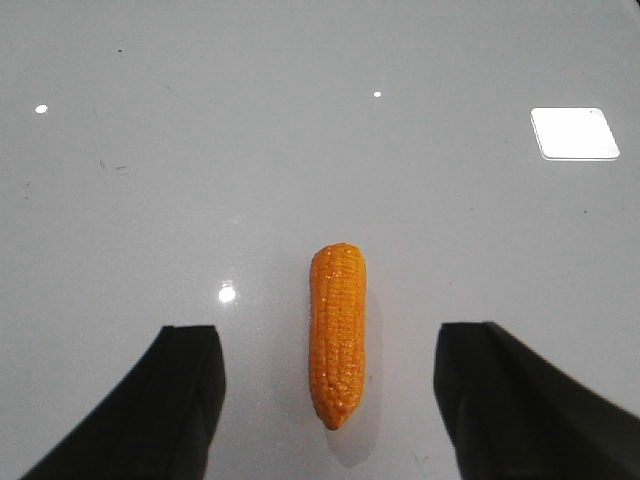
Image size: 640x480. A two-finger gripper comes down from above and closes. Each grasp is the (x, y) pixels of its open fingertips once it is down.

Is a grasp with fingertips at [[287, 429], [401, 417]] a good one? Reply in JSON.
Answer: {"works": false, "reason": "off_balance"}

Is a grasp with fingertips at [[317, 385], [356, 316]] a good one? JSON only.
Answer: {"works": false, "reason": "too_narrow"}

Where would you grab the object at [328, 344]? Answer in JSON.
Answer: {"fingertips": [[296, 336], [379, 334]]}

